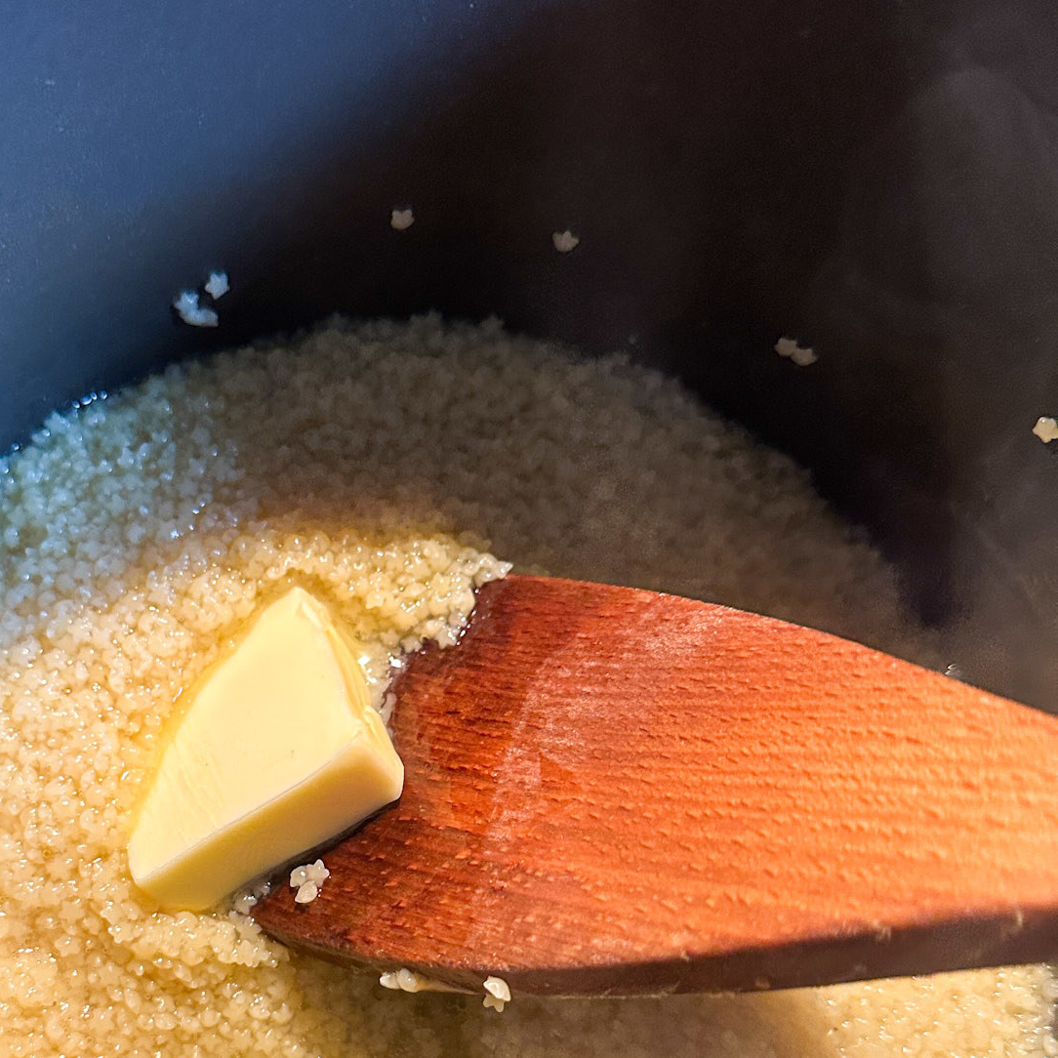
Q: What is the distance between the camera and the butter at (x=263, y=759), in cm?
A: roughly 20.4 cm
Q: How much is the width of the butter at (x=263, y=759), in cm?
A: roughly 2.4 cm
